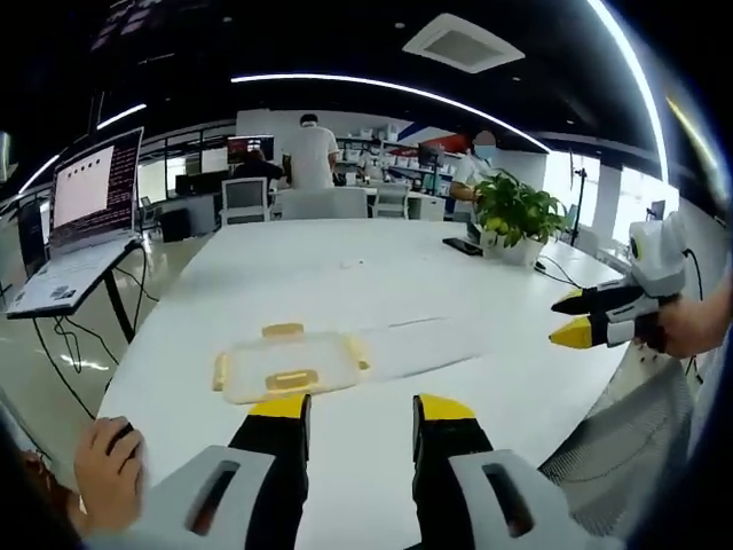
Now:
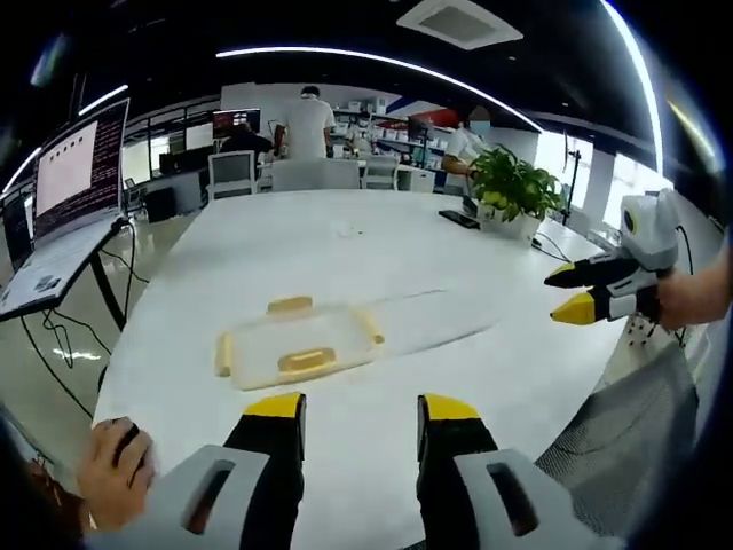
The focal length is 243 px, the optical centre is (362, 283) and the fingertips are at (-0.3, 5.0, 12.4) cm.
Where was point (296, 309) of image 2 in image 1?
[287, 334]
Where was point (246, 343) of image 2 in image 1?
[241, 362]
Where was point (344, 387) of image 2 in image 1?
[328, 408]
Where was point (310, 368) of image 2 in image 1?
[294, 388]
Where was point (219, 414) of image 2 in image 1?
[211, 422]
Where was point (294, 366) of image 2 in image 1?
[279, 385]
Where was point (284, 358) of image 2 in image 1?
[272, 377]
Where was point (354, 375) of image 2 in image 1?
[337, 397]
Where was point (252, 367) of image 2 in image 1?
[244, 383]
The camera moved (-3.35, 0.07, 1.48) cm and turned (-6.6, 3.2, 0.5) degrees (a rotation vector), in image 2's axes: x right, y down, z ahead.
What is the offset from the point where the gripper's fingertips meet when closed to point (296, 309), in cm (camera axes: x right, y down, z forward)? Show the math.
Match in image 1: (287, 334)
Lens distortion: too large to triangulate
Estimated depth ≈ 31.5 cm
Right of the camera ≈ -8.9 cm
Down from the camera ≈ 3.5 cm
From the fingertips = (right, down, depth) − fingertips = (-8.9, 3.5, 31.5) − (-0.3, 5.0, 12.4) = (-8.6, -1.5, 19.1) cm
Is that point where the fingertips would close? no
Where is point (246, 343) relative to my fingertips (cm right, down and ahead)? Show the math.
Match in image 1: (241, 362)
Lens distortion: too large to triangulate
Estimated depth ≈ 27.2 cm
Right of the camera ≈ -14.4 cm
Down from the camera ≈ 7.5 cm
From the fingertips = (right, down, depth) − fingertips = (-14.4, 7.5, 27.2) − (-0.3, 5.0, 12.4) = (-14.1, 2.5, 14.8) cm
Is that point where the fingertips would close? no
